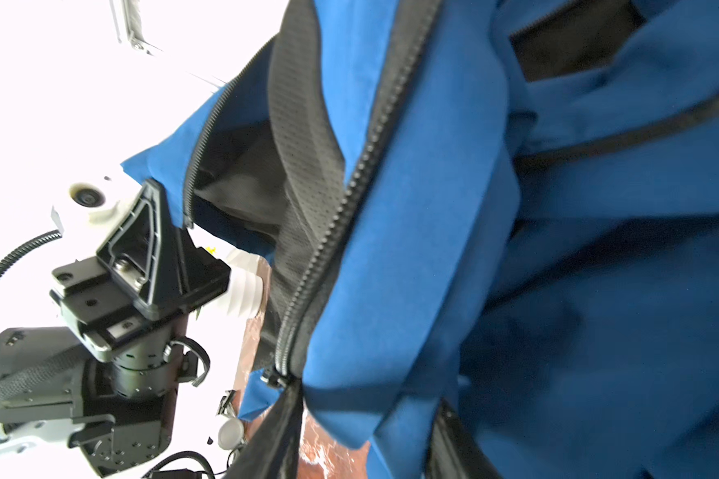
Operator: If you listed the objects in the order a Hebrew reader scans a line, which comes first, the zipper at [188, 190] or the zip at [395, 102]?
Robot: the zip
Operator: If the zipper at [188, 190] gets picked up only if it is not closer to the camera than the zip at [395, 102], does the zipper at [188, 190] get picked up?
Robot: yes
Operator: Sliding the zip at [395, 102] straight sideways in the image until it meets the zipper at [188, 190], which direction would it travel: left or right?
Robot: left
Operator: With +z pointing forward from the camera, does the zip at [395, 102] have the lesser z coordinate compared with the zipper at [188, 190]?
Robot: yes
